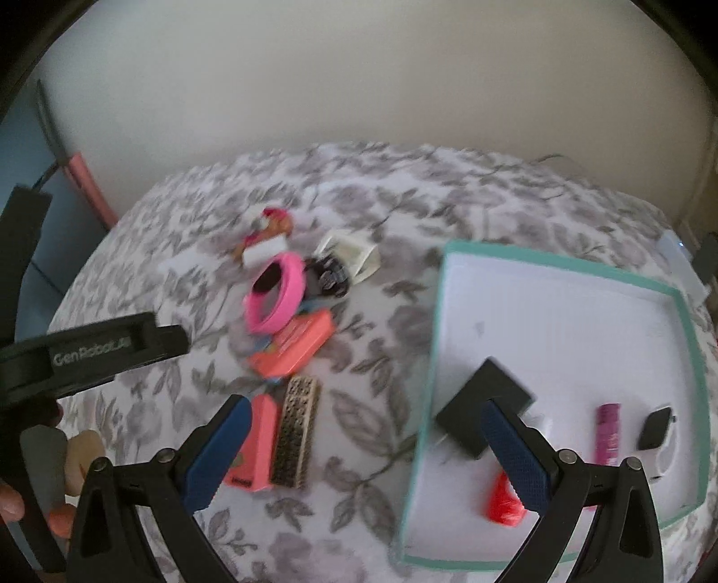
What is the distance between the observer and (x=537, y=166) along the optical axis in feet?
1.07

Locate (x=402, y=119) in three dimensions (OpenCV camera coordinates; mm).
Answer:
(67, -339, 385)

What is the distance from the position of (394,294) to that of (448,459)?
138mm

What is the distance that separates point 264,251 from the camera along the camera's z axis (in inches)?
9.16

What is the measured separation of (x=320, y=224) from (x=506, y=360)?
9.29 inches

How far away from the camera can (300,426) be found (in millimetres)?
169

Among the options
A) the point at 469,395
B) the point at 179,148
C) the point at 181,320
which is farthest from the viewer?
the point at 179,148

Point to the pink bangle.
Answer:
(275, 296)

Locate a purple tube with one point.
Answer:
(608, 431)

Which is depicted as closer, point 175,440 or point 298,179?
point 175,440

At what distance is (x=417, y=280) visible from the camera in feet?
0.78

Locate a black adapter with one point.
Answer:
(482, 413)

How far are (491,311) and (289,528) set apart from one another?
8.73 inches

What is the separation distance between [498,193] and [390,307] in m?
0.22

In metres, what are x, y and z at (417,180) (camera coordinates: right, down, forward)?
(0.069, -0.176, 0.324)

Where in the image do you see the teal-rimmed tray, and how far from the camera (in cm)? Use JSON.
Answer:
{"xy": [561, 269], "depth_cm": 19.9}

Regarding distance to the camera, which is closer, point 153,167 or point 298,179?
point 298,179

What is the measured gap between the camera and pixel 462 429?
0.458 ft

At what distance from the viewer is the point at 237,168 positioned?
466 mm

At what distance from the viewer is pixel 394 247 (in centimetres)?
25.5

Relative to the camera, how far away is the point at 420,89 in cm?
33.1
